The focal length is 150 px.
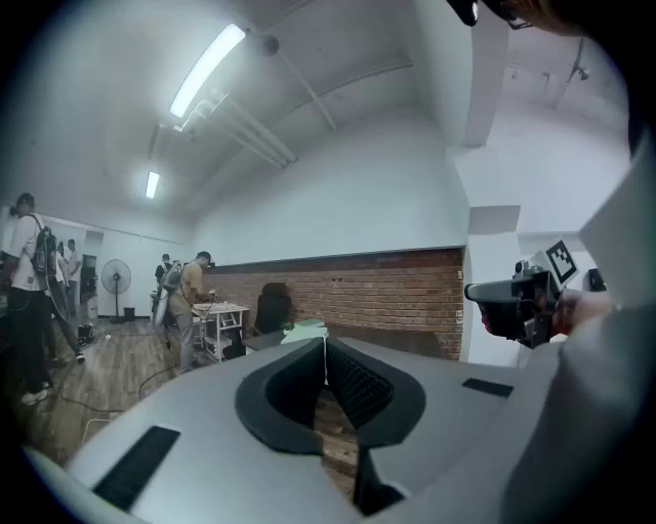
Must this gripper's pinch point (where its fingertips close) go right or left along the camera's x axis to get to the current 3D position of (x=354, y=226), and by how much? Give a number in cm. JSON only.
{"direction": "right", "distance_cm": 25.7}

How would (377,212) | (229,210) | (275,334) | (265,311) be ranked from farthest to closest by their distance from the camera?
(229,210) > (265,311) > (377,212) > (275,334)

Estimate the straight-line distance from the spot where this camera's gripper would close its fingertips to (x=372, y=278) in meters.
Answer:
1.331

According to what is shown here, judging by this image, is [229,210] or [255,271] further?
[229,210]

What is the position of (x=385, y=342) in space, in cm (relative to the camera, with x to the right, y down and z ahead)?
(42.2, 56.1, 95.9)

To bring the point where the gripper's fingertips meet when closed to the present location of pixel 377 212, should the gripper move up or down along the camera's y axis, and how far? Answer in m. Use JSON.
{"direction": "up", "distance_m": 0.486}

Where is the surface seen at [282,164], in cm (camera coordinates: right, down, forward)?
(-60.4, -139.0, 194.7)

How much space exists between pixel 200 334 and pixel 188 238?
2.932 m

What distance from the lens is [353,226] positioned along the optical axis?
1376mm

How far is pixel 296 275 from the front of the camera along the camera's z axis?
1797 millimetres

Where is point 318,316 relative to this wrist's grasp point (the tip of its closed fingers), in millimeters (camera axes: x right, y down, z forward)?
(-79, 533, 1474)

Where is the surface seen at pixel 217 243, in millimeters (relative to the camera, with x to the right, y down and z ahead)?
(-2128, -371, 2709)

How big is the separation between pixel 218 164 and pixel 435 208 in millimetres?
3345

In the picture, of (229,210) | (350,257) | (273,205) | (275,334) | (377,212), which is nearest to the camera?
(275,334)

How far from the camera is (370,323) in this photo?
1.315 metres

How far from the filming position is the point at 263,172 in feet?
7.331

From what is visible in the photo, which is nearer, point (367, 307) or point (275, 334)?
point (275, 334)

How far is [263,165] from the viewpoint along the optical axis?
2274mm

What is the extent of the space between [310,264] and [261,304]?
0.796 meters

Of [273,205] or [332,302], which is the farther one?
[273,205]

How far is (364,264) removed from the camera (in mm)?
1421

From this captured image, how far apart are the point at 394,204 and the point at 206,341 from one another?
3.022 m

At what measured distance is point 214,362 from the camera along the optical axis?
1.658m

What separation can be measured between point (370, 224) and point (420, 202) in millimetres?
466

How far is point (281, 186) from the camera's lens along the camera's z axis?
6.393 feet

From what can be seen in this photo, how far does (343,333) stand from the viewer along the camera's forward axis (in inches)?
47.44

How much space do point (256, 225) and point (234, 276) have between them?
1072 mm
